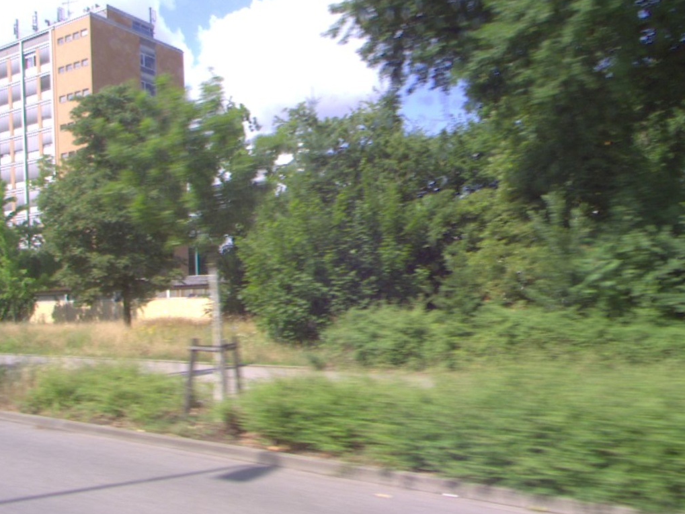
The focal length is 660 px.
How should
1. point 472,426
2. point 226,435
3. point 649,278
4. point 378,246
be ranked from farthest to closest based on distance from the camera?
point 378,246 > point 649,278 > point 226,435 > point 472,426

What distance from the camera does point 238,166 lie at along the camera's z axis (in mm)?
8237

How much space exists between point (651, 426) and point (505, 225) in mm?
22172

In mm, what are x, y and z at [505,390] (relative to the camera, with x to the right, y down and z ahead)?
(1463, 1141, 5750)

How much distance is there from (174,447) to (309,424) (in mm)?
1929

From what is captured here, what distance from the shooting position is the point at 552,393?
562 cm

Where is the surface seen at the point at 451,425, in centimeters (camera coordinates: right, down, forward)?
(95, 140, 557)

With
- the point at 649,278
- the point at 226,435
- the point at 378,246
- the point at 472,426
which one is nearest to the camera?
the point at 472,426

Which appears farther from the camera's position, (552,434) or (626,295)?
(626,295)

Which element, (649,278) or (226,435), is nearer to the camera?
(226,435)

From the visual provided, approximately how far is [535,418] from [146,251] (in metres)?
26.7

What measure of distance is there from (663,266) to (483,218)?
1324 cm

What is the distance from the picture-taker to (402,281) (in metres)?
20.6

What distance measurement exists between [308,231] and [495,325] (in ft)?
34.7

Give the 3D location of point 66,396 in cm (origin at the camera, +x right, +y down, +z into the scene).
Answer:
(-442, 217, 1074)

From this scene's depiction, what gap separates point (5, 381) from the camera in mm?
11653

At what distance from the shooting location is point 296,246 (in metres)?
19.0

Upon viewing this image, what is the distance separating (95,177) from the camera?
97.6 feet

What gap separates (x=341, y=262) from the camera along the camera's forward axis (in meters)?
19.9

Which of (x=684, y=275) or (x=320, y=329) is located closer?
(x=684, y=275)

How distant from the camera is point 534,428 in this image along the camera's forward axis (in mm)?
5227

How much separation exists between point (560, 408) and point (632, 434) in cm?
63

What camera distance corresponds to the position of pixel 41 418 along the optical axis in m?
9.84
